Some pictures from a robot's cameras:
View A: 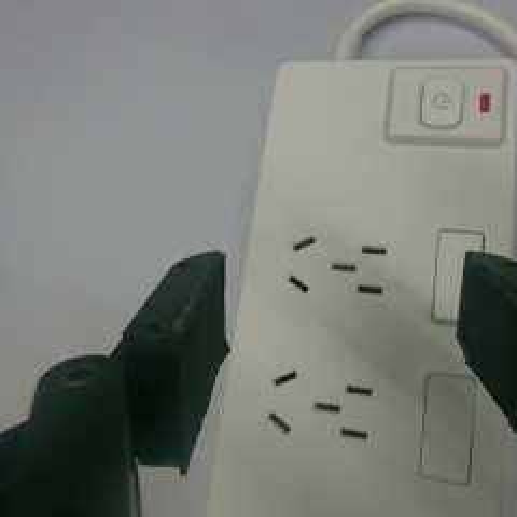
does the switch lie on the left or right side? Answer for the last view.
right
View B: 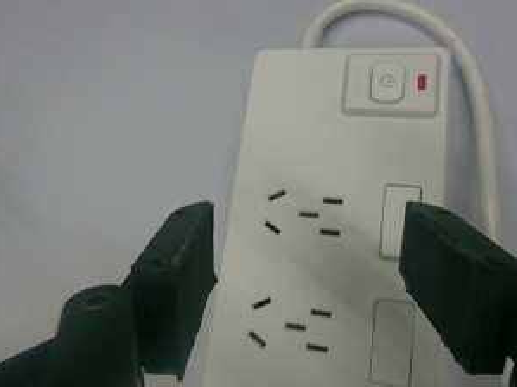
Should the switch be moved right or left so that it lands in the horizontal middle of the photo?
left
